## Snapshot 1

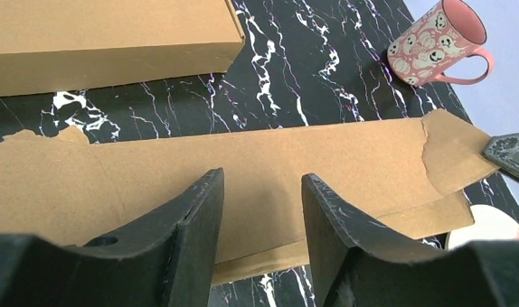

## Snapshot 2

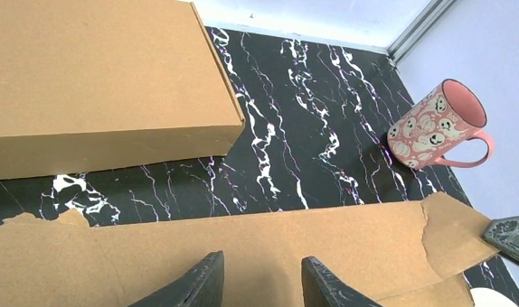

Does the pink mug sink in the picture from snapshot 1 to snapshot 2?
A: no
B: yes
B
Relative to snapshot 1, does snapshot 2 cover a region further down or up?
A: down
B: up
B
